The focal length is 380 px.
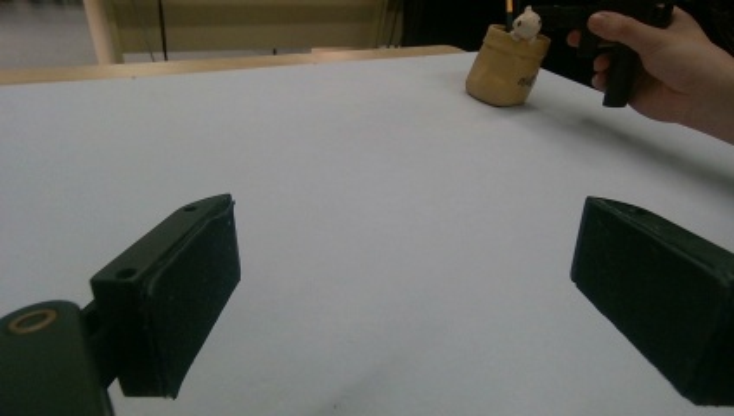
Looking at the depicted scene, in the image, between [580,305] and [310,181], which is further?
[310,181]

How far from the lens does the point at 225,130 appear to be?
0.967 feet

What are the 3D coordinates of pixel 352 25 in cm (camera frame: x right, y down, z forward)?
(-6.9, -88.5, 181.3)

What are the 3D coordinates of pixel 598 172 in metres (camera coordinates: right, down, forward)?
(0.217, -0.033, 0.349)

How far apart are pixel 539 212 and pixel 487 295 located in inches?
4.22

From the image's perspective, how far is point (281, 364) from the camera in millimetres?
152

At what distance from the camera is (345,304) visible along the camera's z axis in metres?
0.18

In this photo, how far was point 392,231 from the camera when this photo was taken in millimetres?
231

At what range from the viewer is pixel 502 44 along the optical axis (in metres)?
0.41

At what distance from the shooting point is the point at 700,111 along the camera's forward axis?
14.35 inches

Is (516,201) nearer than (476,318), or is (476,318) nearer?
(476,318)

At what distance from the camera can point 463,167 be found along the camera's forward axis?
0.31m

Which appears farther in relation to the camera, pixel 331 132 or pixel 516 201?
pixel 331 132

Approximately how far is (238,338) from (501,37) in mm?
408

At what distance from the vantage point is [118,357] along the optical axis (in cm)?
6.4

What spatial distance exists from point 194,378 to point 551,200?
0.27m

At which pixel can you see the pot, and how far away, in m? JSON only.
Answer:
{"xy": [506, 66], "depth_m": 0.421}

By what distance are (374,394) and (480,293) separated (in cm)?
8.3
